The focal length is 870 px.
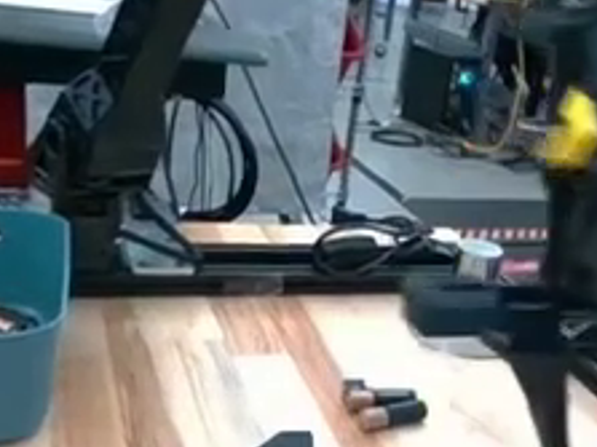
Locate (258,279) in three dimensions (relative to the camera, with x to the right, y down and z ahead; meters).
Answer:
(-0.033, 0.050, 0.765)

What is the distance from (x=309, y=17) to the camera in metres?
2.440

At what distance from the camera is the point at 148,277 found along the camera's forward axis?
0.737 m

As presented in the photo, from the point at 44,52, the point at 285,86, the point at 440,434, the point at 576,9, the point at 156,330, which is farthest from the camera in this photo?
the point at 285,86

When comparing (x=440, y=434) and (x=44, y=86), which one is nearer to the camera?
(x=440, y=434)

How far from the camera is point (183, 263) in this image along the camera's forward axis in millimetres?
760

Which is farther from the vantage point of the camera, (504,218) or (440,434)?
(504,218)

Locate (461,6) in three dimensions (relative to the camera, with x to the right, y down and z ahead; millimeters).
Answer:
(997, -1299, 5320)

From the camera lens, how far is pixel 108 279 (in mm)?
730

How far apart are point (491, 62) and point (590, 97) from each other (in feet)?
16.036

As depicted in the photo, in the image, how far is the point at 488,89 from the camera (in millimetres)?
5083

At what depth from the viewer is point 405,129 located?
5.170 metres

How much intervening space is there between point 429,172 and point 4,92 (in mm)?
3399

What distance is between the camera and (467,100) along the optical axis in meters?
5.153

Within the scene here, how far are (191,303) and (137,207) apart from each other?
0.307 ft

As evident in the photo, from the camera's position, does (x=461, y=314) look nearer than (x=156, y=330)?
Yes

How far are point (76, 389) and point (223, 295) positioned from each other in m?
0.195

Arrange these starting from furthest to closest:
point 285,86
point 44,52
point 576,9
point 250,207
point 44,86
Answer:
point 285,86 → point 250,207 → point 44,86 → point 44,52 → point 576,9

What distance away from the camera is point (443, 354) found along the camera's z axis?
69.6 cm

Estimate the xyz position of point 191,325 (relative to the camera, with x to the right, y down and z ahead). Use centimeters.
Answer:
(-8.4, 8.2, 69.9)

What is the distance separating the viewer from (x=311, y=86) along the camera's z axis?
2.511 meters

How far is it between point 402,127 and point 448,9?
0.820 m

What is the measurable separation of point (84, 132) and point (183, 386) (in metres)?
0.203
